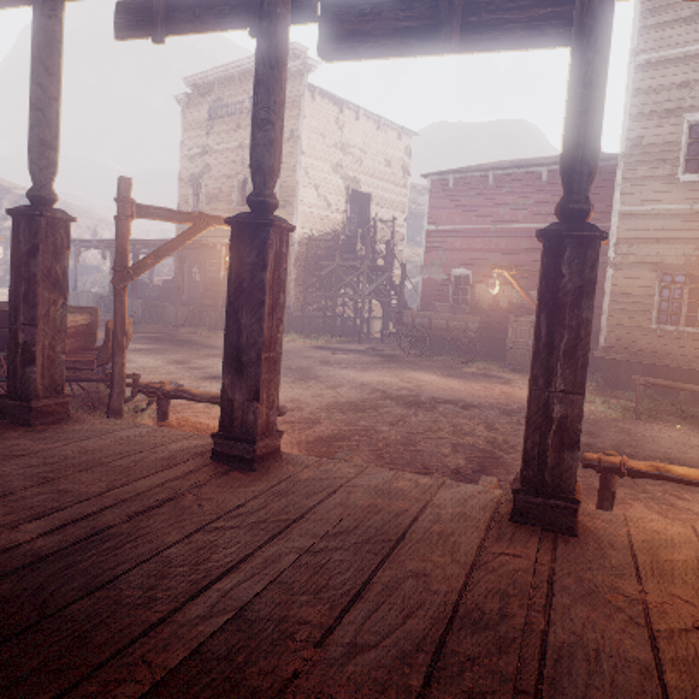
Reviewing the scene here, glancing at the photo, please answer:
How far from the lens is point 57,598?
2.18 metres

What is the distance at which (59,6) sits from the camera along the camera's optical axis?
4326 mm

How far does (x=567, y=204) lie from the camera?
9.49 ft

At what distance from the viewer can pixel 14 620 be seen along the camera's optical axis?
2.04 metres

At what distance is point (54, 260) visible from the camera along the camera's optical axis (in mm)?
4513

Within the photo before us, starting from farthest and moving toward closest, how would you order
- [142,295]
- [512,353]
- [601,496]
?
[142,295] → [512,353] → [601,496]

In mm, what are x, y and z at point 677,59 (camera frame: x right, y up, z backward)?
(8516, 7524, -13334)

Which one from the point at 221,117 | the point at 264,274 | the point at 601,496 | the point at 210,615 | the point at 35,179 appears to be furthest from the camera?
the point at 221,117

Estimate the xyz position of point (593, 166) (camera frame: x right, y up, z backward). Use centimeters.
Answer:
(133, 100, -285)

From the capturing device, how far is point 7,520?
2.79 metres

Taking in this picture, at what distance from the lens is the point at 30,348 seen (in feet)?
14.7

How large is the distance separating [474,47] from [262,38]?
1.44m

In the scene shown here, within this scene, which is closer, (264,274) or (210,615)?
(210,615)

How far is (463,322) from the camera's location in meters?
19.0

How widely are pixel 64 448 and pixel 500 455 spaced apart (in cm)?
580

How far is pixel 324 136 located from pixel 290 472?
2423 cm

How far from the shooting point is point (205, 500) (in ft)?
10.5

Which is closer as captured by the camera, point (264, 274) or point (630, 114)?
point (264, 274)

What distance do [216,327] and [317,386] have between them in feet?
36.4

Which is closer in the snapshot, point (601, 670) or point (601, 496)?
point (601, 670)

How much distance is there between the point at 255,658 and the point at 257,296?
2.25 metres

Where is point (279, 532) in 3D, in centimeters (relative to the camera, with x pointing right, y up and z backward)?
(-33, -89, -278)

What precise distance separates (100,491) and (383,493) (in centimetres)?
159
